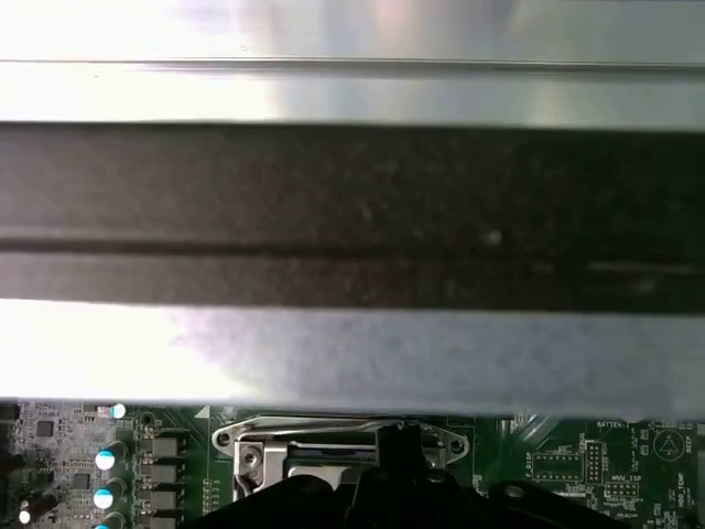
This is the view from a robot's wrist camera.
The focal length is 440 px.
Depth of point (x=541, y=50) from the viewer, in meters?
0.197 meters
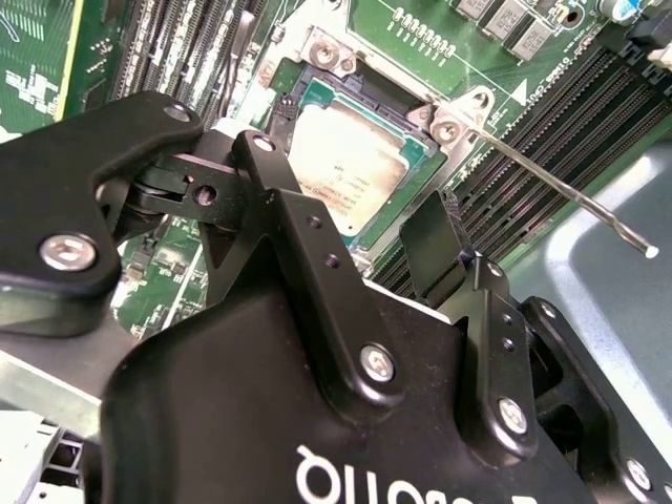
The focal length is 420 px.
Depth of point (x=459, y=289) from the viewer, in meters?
0.121 meters
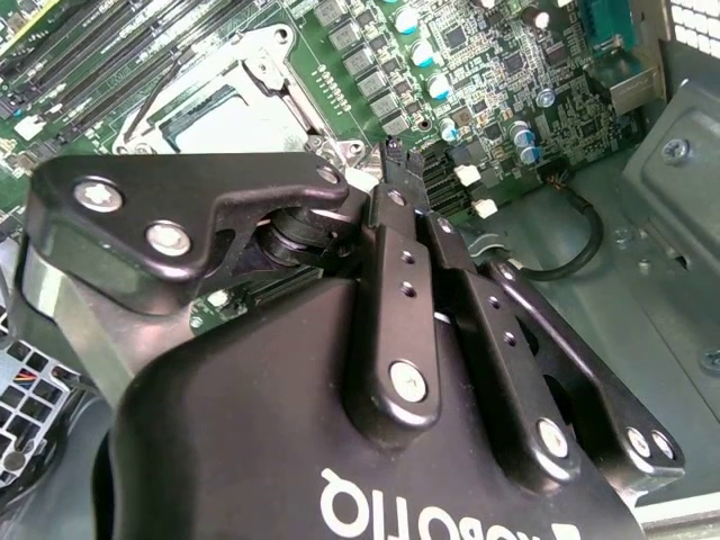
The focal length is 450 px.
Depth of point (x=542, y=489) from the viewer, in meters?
0.073 meters
